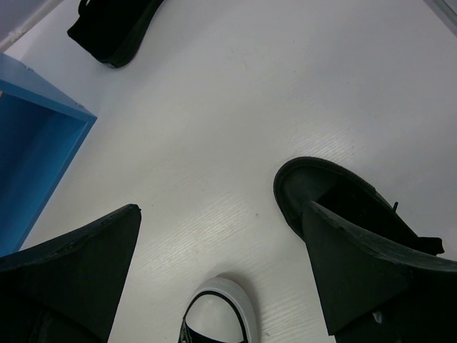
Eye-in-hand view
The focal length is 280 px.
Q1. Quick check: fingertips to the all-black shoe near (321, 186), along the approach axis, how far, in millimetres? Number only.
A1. 90

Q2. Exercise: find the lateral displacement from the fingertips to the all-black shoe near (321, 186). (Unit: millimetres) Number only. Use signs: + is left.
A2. -97

